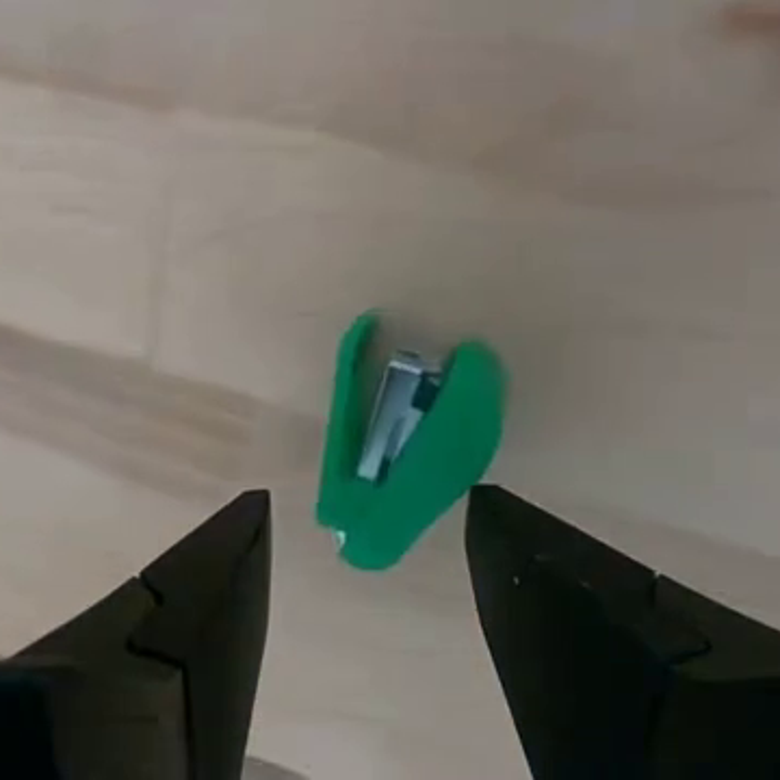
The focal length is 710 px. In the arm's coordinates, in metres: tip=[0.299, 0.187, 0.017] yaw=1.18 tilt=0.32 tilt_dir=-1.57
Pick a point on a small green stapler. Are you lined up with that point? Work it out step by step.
Small green stapler: at (406, 443)
Where the gripper would land: (376, 488)
Gap right in the picture ≈ 0.003 m
Gap up in the picture ≈ 0.008 m
Picture right, in the arm's axes = (cos(yaw), sin(yaw)) = (cos(1.18), sin(1.18)) = (0.381, 0.925)
Picture up, in the arm's axes = (-sin(yaw), cos(yaw)) = (-0.925, 0.381)
Move = gap right × picture right + gap up × picture up = 0.003 × (0.381, 0.925) + 0.008 × (-0.925, 0.381) = (-0.006, 0.006) m
Target = tip + move = (0.299, 0.187) + (-0.006, 0.006) = (0.293, 0.193) m
Distance to move = √((-0.006)² + 0.006²) = 0.008 m
Lined up (within 0.02 m)? 0.008 < 0.02, so yes
